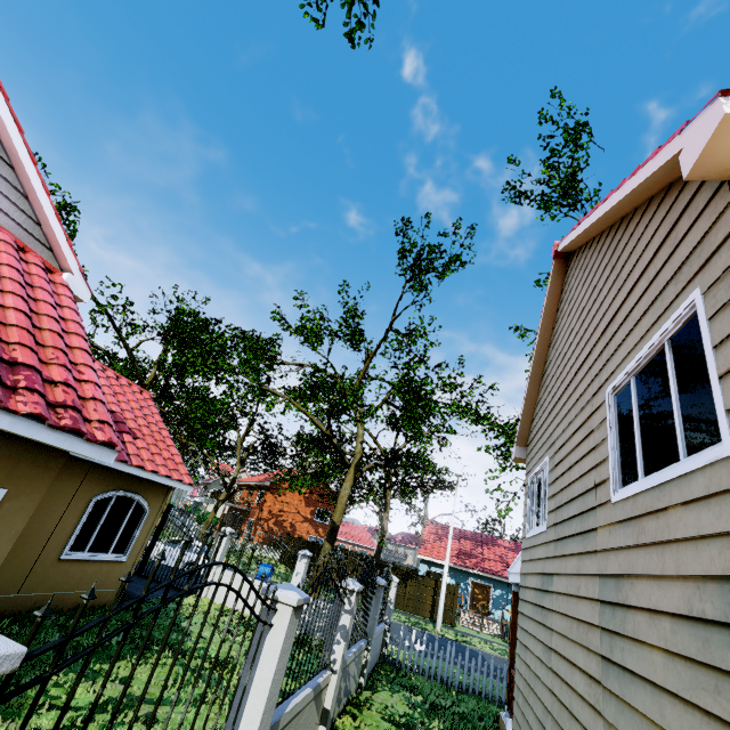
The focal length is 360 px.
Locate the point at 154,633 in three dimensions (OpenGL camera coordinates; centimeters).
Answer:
(-500, -638, -866)

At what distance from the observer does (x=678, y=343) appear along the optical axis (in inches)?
128

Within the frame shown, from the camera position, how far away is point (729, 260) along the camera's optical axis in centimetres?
263

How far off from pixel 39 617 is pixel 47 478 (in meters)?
4.62

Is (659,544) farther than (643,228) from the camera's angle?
No

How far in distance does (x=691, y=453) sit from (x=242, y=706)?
4679 millimetres

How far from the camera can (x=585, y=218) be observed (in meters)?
5.79

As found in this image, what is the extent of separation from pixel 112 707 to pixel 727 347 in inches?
342

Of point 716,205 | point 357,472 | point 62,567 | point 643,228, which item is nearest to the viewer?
point 716,205

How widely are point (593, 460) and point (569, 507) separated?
1171 mm

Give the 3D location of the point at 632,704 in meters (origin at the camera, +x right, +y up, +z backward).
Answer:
(2.28, -2.89, -3.11)

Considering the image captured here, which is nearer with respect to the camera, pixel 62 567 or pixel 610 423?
pixel 610 423

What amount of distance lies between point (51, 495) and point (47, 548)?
1173 mm

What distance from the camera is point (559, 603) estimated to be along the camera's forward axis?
17.7 ft

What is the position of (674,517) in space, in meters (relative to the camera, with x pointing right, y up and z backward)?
(2.45, -1.20, -2.89)

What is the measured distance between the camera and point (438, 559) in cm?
3005

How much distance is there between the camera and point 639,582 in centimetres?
329

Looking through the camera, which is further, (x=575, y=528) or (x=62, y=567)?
(x=62, y=567)

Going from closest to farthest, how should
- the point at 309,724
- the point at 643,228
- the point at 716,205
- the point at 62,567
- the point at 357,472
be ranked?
the point at 716,205
the point at 643,228
the point at 309,724
the point at 62,567
the point at 357,472

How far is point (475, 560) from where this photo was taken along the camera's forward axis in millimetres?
30375

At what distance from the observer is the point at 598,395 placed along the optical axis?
4.94m

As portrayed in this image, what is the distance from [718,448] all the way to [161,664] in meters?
9.61

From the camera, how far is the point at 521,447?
980 cm
